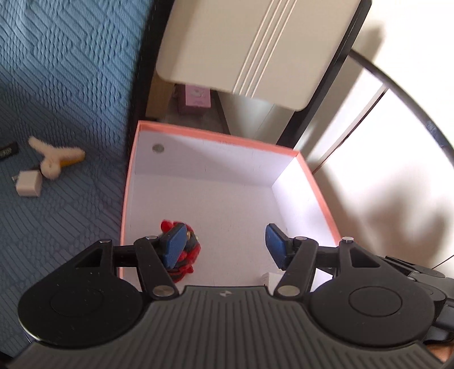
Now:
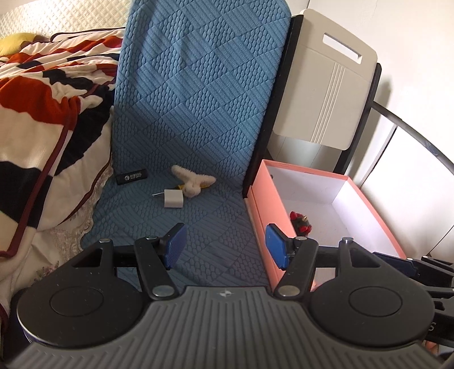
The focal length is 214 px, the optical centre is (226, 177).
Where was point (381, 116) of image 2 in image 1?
[363, 70]
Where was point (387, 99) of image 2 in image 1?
[376, 50]
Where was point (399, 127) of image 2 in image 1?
[390, 90]
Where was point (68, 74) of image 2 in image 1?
out of view
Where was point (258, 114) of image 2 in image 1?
[129, 49]
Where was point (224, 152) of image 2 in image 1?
[91, 112]
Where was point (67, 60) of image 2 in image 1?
out of view
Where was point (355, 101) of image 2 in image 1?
[322, 36]
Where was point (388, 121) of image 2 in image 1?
[375, 78]
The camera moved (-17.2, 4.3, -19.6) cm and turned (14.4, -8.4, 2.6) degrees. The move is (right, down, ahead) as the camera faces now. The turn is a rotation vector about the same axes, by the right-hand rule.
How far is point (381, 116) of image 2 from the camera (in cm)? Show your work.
Same point in image 1: (363, 70)
Lens distortion: too large to triangulate
Depth: about 56.9 cm
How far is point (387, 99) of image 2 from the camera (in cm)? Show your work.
Same point in image 1: (376, 50)
Lens distortion: too large to triangulate
Depth: about 56.1 cm
